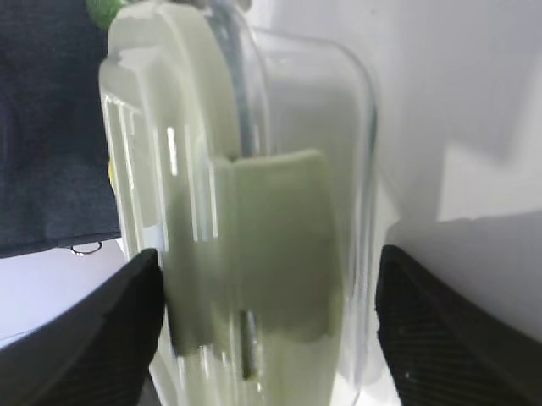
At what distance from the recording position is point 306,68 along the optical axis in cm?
14.2

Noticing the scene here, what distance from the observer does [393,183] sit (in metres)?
0.121

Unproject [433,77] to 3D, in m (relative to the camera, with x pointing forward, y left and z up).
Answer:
(0.102, -0.039, 0.027)

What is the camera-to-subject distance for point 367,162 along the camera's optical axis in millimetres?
128

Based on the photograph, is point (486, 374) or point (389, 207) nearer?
point (486, 374)

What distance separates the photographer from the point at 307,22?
0.142 m

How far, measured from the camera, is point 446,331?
3.09 inches

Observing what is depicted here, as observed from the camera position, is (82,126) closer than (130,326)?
No

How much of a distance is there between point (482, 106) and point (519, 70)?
0.011 m

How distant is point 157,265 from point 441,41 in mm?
91

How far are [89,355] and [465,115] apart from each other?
3.65 inches

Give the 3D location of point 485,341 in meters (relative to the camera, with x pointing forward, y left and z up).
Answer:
(0.073, -0.037, -0.027)

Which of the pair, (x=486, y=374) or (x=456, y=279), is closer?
(x=486, y=374)

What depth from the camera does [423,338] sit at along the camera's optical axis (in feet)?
0.293

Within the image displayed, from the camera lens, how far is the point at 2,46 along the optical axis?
0.344 meters

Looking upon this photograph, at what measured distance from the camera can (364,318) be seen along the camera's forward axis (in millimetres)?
144

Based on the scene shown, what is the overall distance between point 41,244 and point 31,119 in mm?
111

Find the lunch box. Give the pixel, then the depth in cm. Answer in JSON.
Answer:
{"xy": [255, 212], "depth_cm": 8.3}
